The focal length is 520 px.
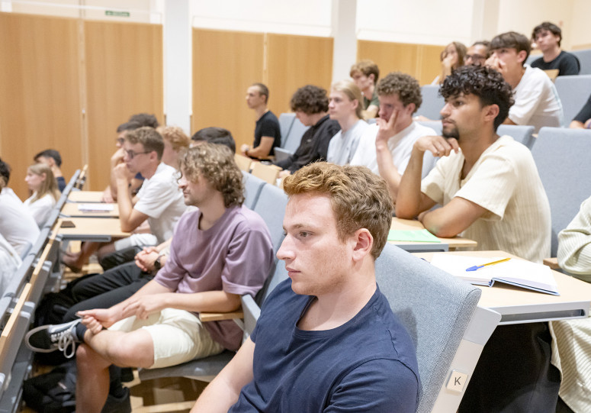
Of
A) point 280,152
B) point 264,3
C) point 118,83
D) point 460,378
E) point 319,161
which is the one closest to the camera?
point 460,378

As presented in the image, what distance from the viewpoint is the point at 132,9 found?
743 cm

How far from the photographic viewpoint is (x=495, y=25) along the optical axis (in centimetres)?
750

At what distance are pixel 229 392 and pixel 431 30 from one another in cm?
844

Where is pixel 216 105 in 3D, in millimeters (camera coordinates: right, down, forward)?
(-1062, -1348, 6930)

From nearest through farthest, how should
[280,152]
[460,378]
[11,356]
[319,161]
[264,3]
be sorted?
[460,378], [319,161], [11,356], [280,152], [264,3]

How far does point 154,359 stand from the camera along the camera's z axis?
1.75 meters

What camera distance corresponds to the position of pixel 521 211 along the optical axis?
6.00 feet

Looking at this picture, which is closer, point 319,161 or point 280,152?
point 319,161

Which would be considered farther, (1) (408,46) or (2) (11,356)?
(1) (408,46)

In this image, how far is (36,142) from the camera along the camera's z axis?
6480mm

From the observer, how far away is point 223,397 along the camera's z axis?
4.25 feet

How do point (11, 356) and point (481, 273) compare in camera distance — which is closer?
point (481, 273)

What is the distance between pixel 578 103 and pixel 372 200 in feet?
10.8

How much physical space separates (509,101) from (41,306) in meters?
2.29

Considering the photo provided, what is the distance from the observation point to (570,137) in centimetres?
216

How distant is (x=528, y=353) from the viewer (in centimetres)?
131

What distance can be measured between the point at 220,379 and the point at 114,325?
88 cm

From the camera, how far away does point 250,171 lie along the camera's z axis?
444 centimetres

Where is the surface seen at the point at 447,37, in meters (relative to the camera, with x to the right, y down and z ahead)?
(2.54, -2.82, 8.66)

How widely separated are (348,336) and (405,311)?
199 mm

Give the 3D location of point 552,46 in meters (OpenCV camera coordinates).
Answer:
(2.21, -1.37, 4.46)

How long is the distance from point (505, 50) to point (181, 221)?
95.8 inches
